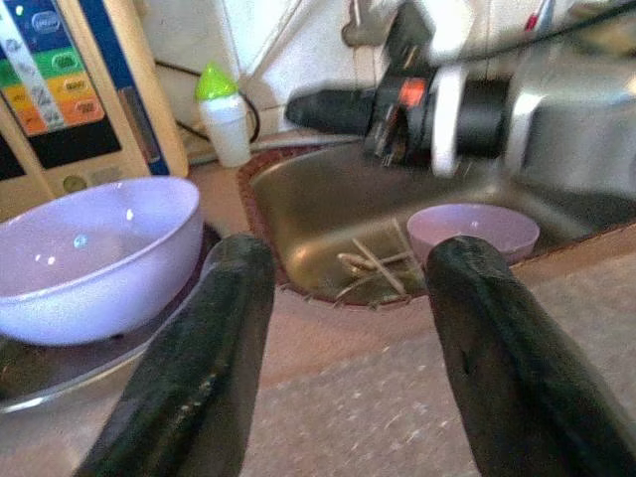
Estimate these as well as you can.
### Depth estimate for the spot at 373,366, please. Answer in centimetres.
Roughly 19.7 cm

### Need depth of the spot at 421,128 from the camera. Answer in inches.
Roughly 7.9 in

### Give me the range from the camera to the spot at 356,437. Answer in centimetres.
Roughly 16.8 cm

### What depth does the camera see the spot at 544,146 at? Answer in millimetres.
Roughly 177 mm

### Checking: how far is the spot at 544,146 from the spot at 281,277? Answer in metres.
Roughly 0.174 m

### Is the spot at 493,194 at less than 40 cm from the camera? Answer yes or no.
No

